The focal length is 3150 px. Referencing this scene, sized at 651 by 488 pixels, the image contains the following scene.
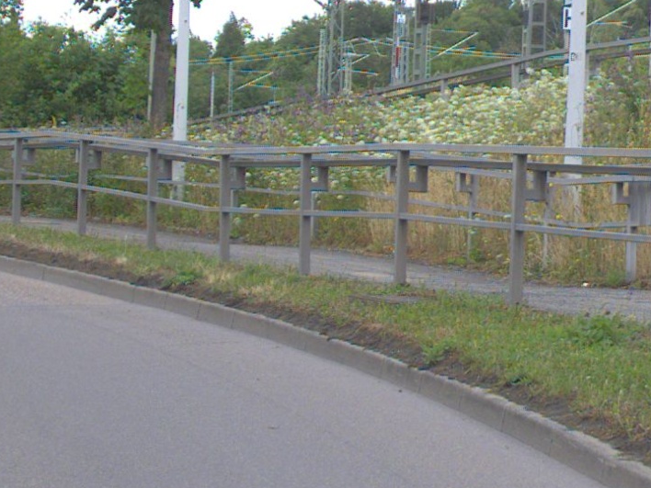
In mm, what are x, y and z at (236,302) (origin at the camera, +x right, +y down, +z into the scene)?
(-644, 424, 23007)

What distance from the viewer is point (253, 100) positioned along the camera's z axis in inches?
1635

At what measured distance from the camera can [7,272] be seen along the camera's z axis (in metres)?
28.6

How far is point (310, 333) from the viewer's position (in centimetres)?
2072

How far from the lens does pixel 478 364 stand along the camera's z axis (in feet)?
55.3

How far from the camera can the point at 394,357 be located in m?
18.5

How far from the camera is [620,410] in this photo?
14.3 metres

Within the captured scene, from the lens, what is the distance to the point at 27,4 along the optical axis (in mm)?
63096

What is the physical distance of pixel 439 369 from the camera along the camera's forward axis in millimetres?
17378

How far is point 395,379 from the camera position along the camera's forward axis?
18121 mm
